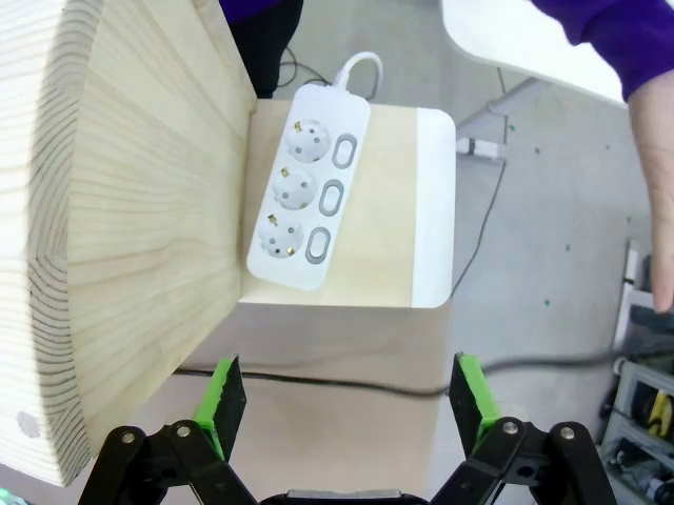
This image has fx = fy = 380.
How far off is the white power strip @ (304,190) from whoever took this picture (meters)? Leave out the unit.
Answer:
0.316
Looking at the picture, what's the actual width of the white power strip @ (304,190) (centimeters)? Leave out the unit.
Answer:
6.7
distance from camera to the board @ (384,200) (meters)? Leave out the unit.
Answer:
0.361
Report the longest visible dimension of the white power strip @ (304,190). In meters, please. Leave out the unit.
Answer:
0.178
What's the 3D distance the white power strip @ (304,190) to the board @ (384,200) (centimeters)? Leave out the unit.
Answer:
8.5
